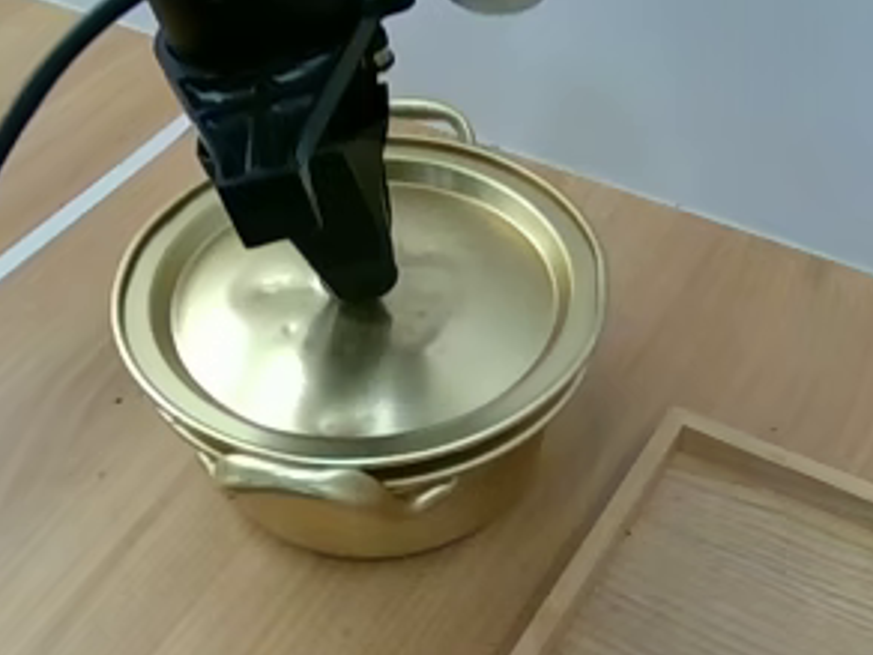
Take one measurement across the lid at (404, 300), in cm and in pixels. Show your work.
Physical size ≈ 17.4 cm
Opposite edges: (131, 371), (600, 250)
Apparent size = √((600 - 131)² + (371 - 250)²) = 484 px
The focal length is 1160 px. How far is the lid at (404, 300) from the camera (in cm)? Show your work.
Depth = focal length × physical size / apparent size = 1160 × 17.4 / 484 = 41.7 cm
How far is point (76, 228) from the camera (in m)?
0.561
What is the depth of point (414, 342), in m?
0.403
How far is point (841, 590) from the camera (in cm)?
41.8
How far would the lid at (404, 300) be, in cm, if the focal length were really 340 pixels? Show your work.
Depth = focal length × physical size / apparent size = 340 × 17.4 / 484 = 12.2 cm
